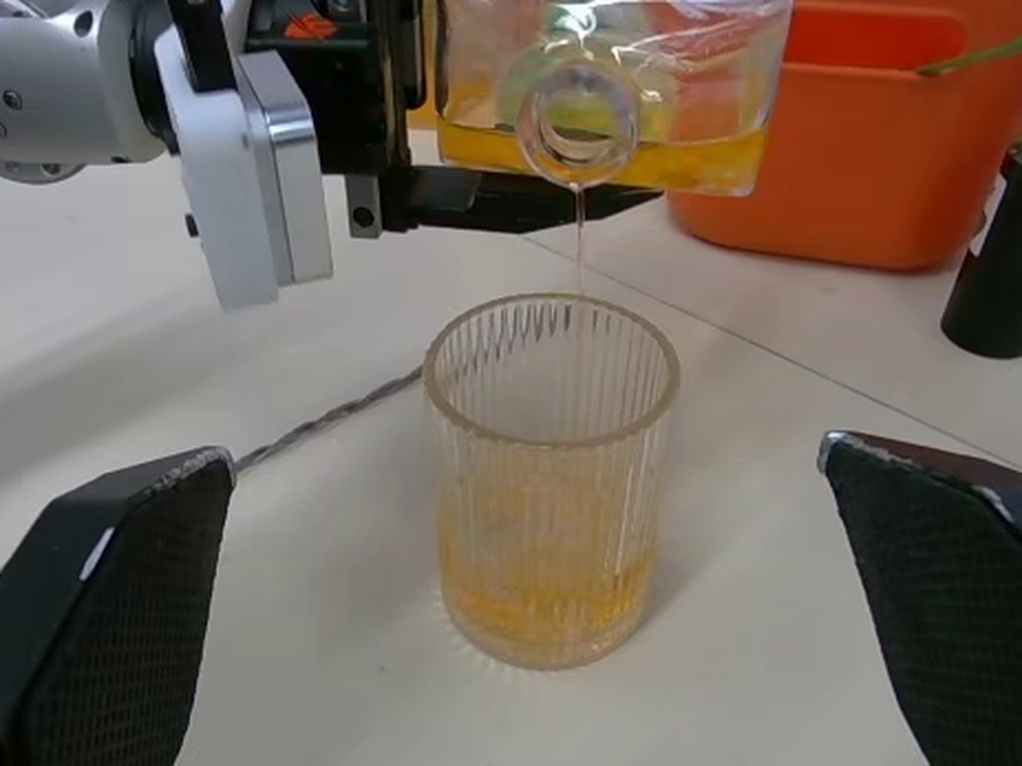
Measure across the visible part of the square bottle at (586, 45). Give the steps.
Physical size ~ 8.7 cm
Endpoints: (435, 45), (784, 45)
Size in the image = 784 - 435 = 349 px
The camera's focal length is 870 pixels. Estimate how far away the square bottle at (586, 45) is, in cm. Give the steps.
Distance from the camera = focal length * physical size / size in the image = 870 * 8.7 / 349 = 21.7 cm
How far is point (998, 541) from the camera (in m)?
0.07
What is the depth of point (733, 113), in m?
0.22
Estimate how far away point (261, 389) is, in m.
0.38
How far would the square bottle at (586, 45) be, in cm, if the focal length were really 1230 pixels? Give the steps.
Distance from the camera = focal length * physical size / size in the image = 1230 * 8.7 / 349 = 30.7 cm
